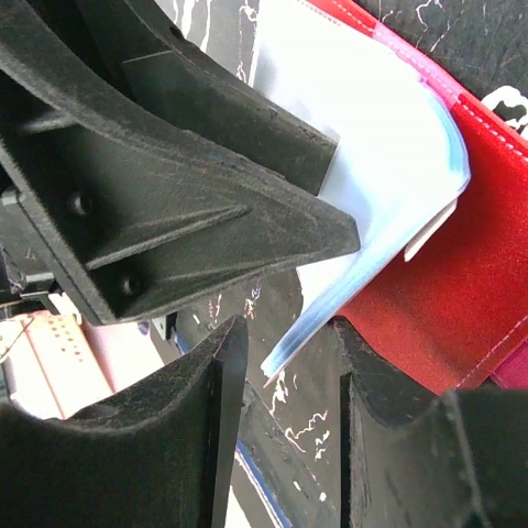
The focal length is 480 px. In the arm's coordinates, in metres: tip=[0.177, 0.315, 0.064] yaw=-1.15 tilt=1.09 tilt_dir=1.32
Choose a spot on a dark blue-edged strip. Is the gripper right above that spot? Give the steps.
Dark blue-edged strip: at (252, 468)
Going straight down, the gripper lands at: (394, 296)
Error right in the image: about -0.132 m
Error up in the image: about -0.167 m
Image right, in the arm's axes = (cos(yaw), sin(yaw)) = (cos(-1.15), sin(-1.15)) = (0.408, -0.913)
Image up, in the arm's axes = (-sin(yaw), cos(yaw)) = (0.913, 0.408)
Move = error right * image right + error up * image up = -0.132 * (0.408, -0.913) + (-0.167) * (0.913, 0.408) = (-0.206, 0.052) m
New position = tip + move = (0.177, 0.315) + (-0.206, 0.052) = (-0.029, 0.367) m
Distance to move = sqrt((-0.206)^2 + 0.052^2) = 0.212 m
Lined up (within 0.02 m)? 0.212 >= 0.02, so no
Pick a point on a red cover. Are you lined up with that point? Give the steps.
Red cover: at (502, 253)
Going straight down, the gripper lands at: (394, 296)
Error right in the image: about 0.042 m
Error up in the image: about 0.025 m
Image right, in the arm's axes = (cos(yaw), sin(yaw)) = (cos(-1.15), sin(-1.15)) = (0.408, -0.913)
Image up, in the arm's axes = (-sin(yaw), cos(yaw)) = (0.913, 0.408)
Move = error right * image right + error up * image up = 0.042 * (0.408, -0.913) + 0.025 * (0.913, 0.408) = (0.040, -0.028) m
New position = tip + move = (0.177, 0.315) + (0.040, -0.028) = (0.217, 0.287) m
Distance to move = sqrt(0.040^2 + (-0.028)^2) = 0.049 m
Lined up (within 0.02 m)? 0.049 >= 0.02, so no
